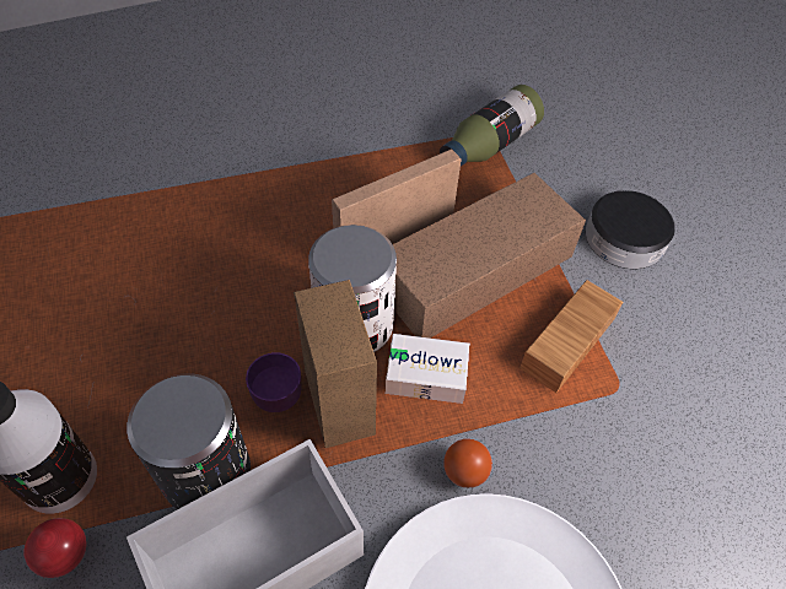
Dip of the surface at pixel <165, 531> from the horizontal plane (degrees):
90
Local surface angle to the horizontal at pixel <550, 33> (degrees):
0
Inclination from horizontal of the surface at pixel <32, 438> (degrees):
59
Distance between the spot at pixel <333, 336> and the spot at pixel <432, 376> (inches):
5
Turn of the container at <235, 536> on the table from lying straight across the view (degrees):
31
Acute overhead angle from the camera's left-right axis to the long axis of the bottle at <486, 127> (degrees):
44
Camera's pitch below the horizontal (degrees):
55
